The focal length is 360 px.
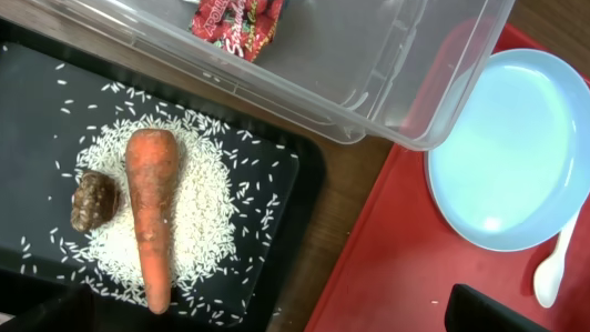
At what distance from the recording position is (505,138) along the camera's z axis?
0.353 meters

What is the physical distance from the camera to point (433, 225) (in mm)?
346

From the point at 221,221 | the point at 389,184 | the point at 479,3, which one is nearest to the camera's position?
the point at 479,3

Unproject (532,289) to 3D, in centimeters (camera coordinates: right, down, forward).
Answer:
(24.7, 12.8, 38.3)

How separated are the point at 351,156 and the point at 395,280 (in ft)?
0.414

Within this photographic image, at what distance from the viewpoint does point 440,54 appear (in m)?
0.326

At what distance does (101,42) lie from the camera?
261 mm

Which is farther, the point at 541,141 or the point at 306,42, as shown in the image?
the point at 541,141

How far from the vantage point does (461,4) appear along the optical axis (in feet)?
1.077

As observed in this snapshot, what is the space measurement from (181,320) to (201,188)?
4.46 inches

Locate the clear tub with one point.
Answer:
[396,76]

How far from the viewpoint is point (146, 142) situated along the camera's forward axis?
242mm

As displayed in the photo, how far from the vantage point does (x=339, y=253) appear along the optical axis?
32.8 cm

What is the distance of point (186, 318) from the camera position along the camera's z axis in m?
0.295

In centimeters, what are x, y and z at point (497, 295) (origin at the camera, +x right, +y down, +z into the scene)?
(20.6, 13.2, 37.3)

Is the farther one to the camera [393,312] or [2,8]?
[393,312]

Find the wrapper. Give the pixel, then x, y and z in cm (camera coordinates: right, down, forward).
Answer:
(242, 20), at (-3.9, -10.6, 26.4)

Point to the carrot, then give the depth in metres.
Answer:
[153,212], 0.253 metres

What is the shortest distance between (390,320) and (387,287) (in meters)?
0.034

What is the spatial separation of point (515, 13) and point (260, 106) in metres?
0.258
